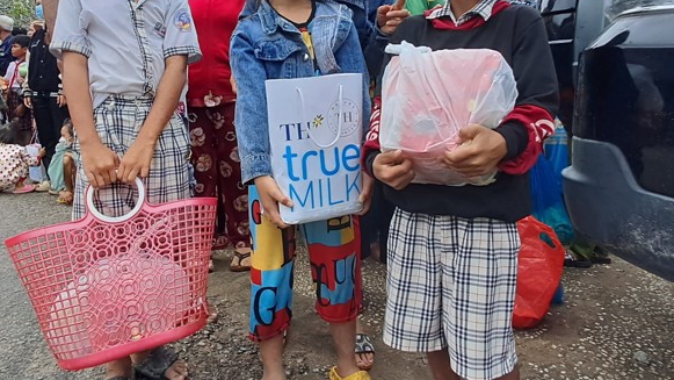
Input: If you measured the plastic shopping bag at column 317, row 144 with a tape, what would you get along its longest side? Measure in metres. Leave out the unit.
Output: 0.29
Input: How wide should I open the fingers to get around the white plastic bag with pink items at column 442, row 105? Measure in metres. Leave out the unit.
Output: 0.28
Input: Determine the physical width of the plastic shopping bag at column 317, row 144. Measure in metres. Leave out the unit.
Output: 0.19
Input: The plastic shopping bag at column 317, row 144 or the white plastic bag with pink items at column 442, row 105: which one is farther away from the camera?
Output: plastic shopping bag
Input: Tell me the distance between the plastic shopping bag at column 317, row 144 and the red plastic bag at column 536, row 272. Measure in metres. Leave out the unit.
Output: 0.77
